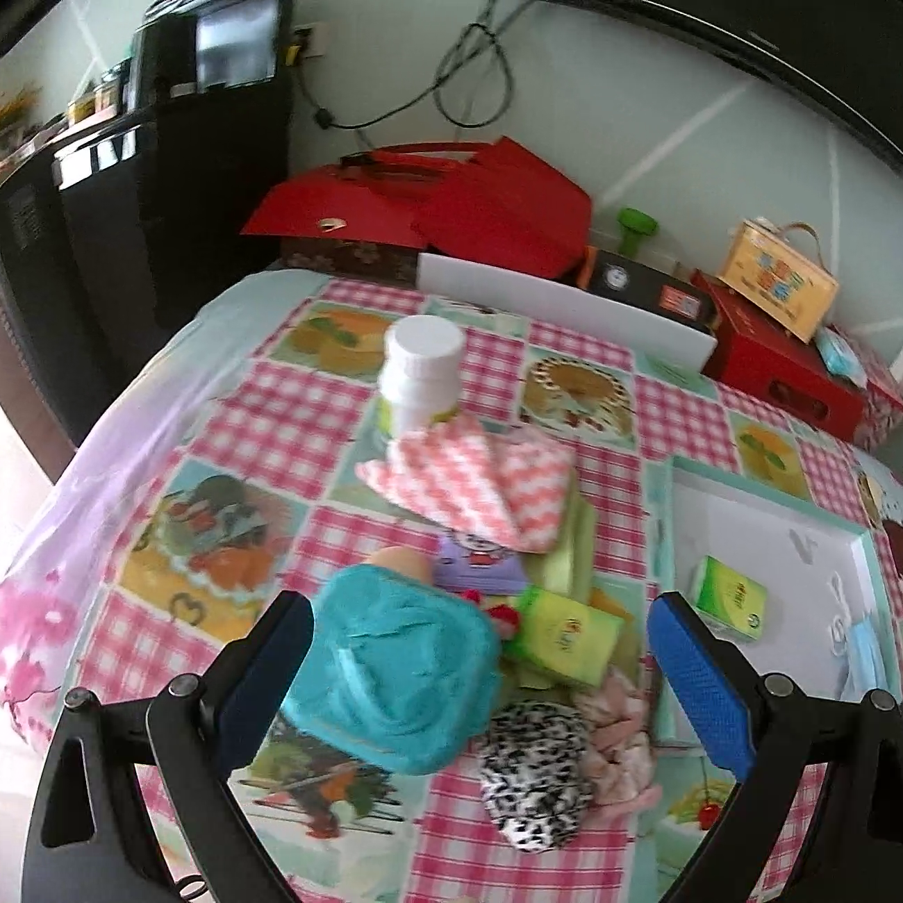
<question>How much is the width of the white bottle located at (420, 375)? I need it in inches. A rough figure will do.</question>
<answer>2 in or so.</answer>
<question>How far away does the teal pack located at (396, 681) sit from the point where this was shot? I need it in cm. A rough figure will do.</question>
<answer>15 cm or so.</answer>
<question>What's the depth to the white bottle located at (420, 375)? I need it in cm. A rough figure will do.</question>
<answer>Somewhere near 26 cm.</answer>
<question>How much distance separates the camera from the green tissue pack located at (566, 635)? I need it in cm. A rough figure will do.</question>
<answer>Roughly 23 cm from the viewpoint.</answer>
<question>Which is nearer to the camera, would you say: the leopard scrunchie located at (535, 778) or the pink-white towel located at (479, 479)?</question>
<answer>The leopard scrunchie is closer.</answer>
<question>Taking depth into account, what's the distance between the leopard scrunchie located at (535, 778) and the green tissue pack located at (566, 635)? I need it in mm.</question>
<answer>Straight line: 83 mm.</answer>
